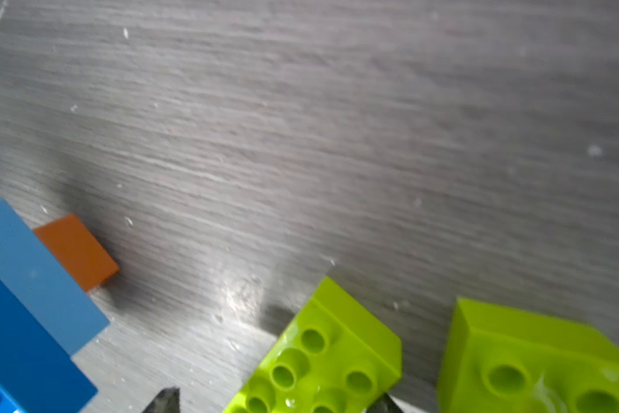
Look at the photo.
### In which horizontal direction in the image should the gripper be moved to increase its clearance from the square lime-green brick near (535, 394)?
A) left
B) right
A)

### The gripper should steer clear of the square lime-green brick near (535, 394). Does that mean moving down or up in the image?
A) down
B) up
A)

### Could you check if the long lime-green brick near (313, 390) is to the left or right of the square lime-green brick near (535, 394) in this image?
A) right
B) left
B)

